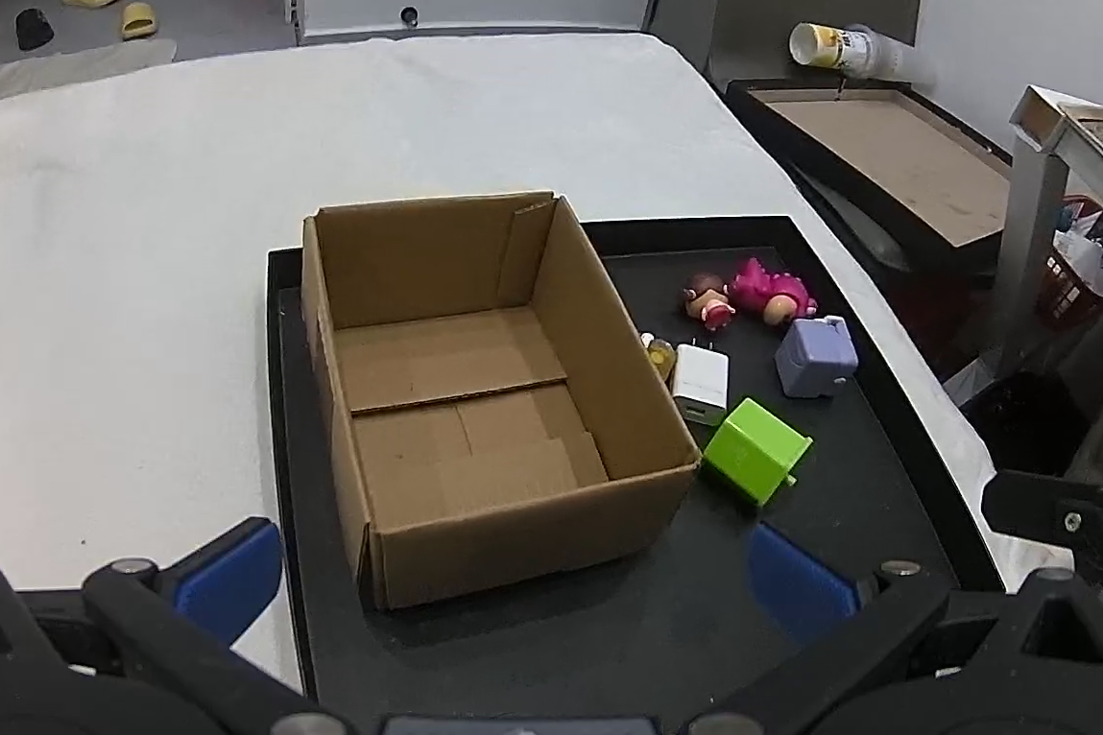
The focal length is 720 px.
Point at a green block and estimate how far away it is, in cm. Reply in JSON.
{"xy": [756, 451], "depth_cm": 39.6}
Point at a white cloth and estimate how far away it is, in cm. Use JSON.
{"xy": [10, 308], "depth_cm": 44.4}
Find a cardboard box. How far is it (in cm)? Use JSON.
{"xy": [506, 434], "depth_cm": 42.2}
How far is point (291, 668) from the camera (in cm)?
32.0
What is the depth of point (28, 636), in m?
0.07
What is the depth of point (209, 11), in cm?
180.1
